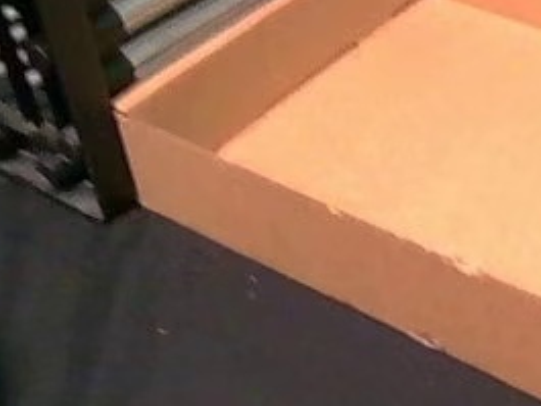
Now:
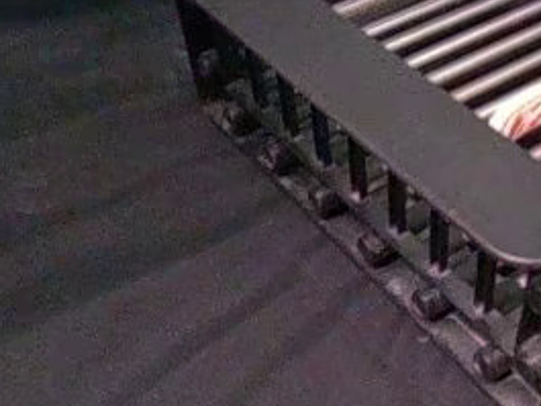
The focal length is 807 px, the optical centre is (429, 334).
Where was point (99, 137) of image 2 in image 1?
out of view
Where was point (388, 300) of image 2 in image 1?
out of view
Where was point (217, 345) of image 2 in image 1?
out of view
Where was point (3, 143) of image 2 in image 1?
out of view
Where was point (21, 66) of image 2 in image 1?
out of view
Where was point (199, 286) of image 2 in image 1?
out of view
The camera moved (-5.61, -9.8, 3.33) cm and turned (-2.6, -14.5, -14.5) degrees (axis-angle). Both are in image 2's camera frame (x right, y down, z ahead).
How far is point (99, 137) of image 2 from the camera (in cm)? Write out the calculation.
In image 1: out of view, so can't triangulate
Depth by eye ≈ 34.4 cm
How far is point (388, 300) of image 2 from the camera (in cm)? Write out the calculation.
In image 1: out of view, so can't triangulate
Depth by eye ≈ 28.7 cm
